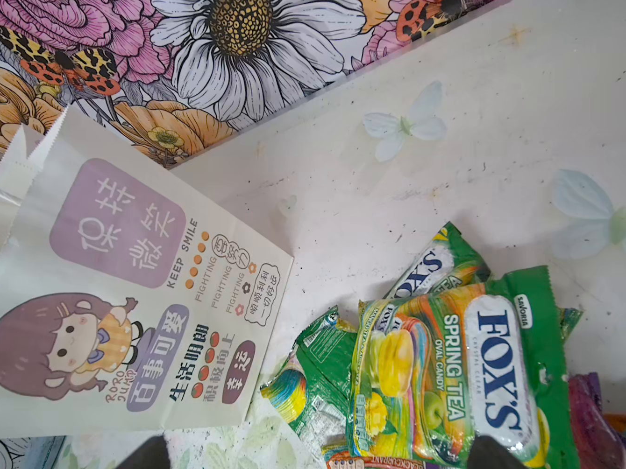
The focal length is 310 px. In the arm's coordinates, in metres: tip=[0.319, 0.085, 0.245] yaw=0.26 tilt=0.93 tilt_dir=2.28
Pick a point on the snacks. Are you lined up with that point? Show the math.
Snacks: at (318, 363)
Where the gripper would land if lowered straight down: (432, 418)
Offset right in the picture ~ -0.115 m
Offset up in the picture ~ 0.042 m
Picture right, in the arm's axes = (cos(yaw), sin(yaw)) = (cos(0.26), sin(0.26)) = (0.966, 0.257)
Picture up, in the arm's axes = (-sin(yaw), cos(yaw)) = (-0.257, 0.966)
Move = offset right * picture right + offset up * picture up = -0.115 * (0.966, 0.257) + 0.042 * (-0.257, 0.966) = (-0.122, 0.011) m
Target = tip + move = (0.319, 0.085) + (-0.122, 0.011) = (0.197, 0.096) m
Length of the move = sqrt((-0.122)**2 + 0.011**2) = 0.122 m
Lined up (within 0.02 m)? 0.122 >= 0.02, so no
